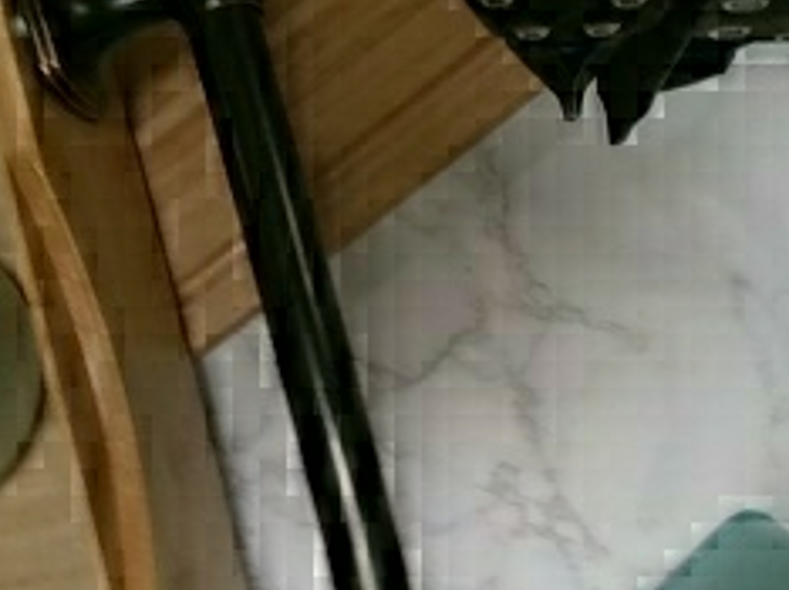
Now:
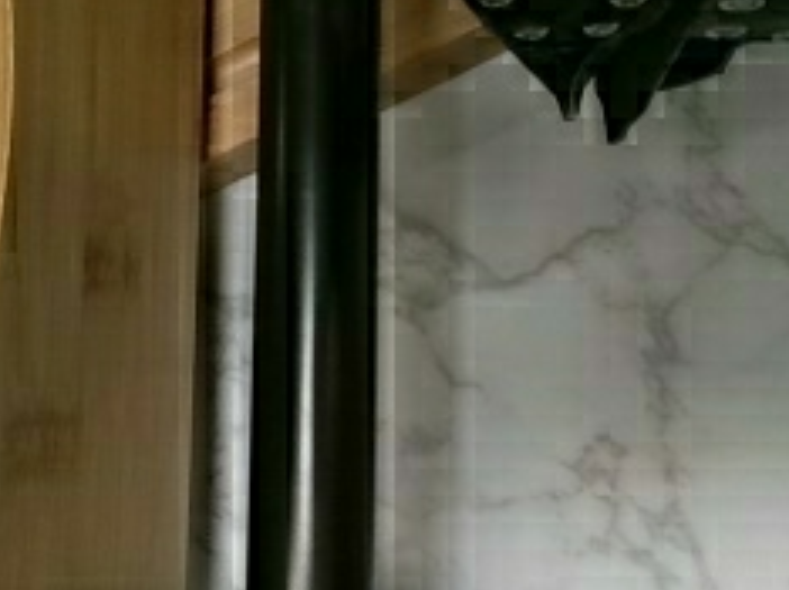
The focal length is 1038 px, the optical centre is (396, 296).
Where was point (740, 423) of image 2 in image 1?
[583, 432]
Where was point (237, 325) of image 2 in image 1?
[233, 458]
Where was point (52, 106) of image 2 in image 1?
[129, 376]
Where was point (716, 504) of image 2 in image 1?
[582, 486]
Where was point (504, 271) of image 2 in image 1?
[409, 372]
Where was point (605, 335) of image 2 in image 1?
[486, 398]
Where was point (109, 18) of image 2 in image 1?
[130, 298]
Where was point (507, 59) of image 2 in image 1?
[372, 228]
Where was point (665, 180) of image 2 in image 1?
[498, 287]
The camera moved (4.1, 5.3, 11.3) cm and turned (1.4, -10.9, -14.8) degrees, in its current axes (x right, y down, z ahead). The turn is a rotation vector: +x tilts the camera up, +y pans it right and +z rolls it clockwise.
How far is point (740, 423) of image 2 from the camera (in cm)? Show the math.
In image 1: (583, 432)
Lens distortion: small
Without the rotation = (583, 432) rotated by (-1.4, 10.9, 14.8) degrees = (748, 537)
Disparity in y = 537 - 423 = 114 px
Pixels from centre = 537 - 296 = 241 px
Depth = (focal length · move down - pixels from centre · move ahead) / disparity = (1038 · 5.3 - 241 · 11.3) / 114 = (5501.4 - 2723.3) / 114 = 2778.1 / 114 = 24.4 cm
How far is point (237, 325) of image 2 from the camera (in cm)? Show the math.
In image 1: (233, 458)
Lens distortion: small
Without the rotation = (233, 458) rotated by (-1.4, 10.9, 14.8) degrees = (391, 460)
Disparity in x = 391 - 237 = 154 px
Pixels from centre = 391 - 396 = -5 px
Depth = (focal length · move right - pixels from centre · move ahead) / disparity = (1038 · 4.1 - (-5) · 11.3) / 154 = (4255.8 - (-56.5)) / 154 = 4312.3 / 154 = 28.0 cm
